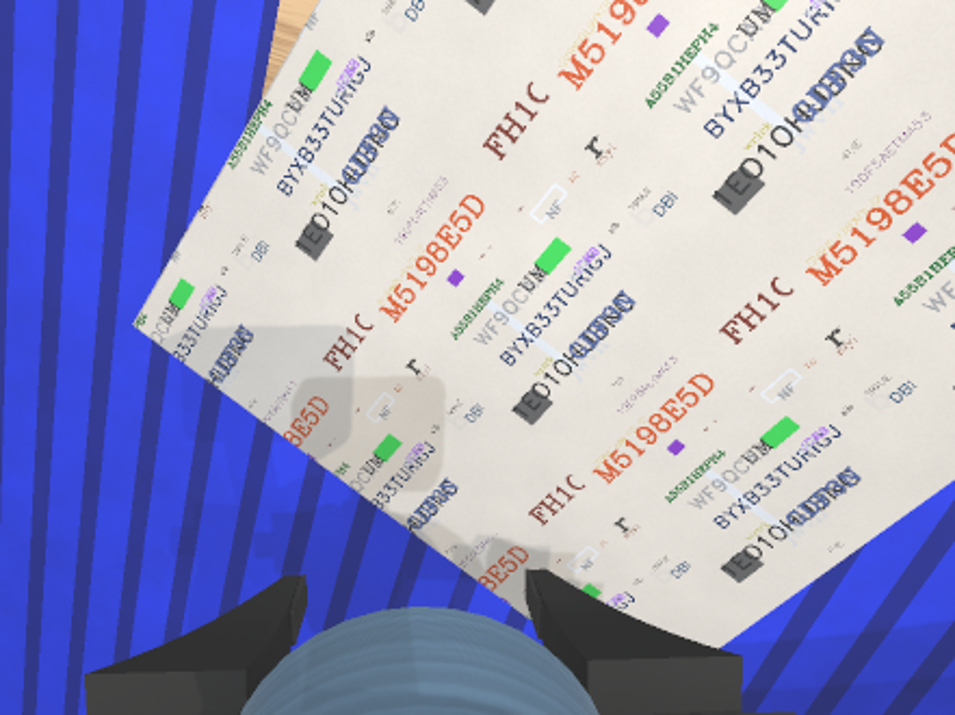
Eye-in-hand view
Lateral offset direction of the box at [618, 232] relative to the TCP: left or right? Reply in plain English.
Right, judging by the image.
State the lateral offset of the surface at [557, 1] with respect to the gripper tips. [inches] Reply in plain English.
Looks like 1.3 in right.
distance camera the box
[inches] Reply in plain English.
It's 6.5 in away.
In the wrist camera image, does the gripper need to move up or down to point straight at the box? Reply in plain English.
Direction: up.
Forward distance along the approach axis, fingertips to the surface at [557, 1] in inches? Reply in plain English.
Around 0.3 in to go.
